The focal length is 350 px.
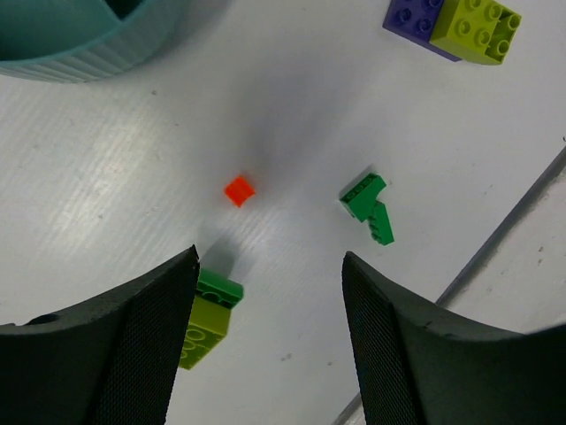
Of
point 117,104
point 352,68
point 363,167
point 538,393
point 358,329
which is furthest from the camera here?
point 363,167

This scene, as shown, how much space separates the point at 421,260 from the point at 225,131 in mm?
191

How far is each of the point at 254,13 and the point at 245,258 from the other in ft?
0.538

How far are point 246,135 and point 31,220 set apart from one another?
149mm

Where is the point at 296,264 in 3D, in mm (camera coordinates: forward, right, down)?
(267, 12, 38)

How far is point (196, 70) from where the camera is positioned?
0.218 metres

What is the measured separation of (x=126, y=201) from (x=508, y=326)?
0.355 m

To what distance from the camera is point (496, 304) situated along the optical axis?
315 mm

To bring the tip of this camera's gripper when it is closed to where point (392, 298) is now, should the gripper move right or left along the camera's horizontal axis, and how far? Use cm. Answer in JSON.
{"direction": "right", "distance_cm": 3.5}

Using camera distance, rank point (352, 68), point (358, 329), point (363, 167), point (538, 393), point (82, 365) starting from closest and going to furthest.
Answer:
point (538, 393) < point (82, 365) < point (358, 329) < point (352, 68) < point (363, 167)

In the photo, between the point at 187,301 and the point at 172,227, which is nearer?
the point at 187,301

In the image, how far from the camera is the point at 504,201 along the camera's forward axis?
293mm

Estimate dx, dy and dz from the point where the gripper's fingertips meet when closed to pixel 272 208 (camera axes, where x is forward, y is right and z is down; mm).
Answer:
(102, -1, -22)

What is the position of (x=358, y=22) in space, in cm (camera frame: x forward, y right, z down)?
(23.0, 5.2, -12.9)

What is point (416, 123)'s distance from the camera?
0.846 feet

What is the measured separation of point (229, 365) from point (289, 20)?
0.257 metres

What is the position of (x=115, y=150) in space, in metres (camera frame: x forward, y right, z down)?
(0.220, -0.106, -0.041)

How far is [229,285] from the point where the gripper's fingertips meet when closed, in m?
0.086

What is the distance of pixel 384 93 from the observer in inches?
9.72

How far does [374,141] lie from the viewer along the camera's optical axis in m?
0.255

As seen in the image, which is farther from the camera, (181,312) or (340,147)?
(340,147)

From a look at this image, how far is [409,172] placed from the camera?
0.267m

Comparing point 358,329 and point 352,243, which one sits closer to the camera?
point 358,329

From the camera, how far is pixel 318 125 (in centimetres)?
24.3

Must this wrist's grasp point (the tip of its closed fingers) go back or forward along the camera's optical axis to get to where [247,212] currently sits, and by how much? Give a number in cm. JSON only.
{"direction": "forward", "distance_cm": 9.9}

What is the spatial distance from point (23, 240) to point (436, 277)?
1.029ft

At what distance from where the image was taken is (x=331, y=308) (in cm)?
28.4
